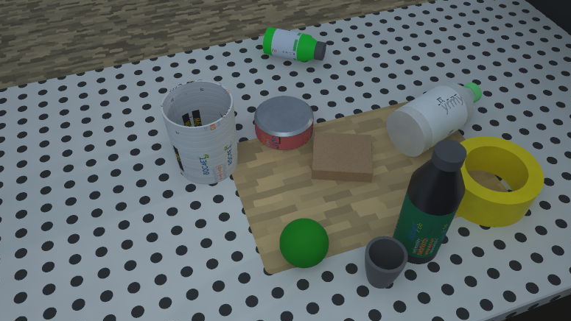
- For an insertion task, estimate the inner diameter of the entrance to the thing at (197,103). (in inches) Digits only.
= 3.3
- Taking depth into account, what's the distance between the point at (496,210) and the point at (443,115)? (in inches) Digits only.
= 5.7
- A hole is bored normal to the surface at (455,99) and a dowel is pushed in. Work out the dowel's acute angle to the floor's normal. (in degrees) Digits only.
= 25
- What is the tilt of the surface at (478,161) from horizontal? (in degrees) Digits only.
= 90
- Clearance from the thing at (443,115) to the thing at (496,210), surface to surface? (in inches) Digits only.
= 1.1
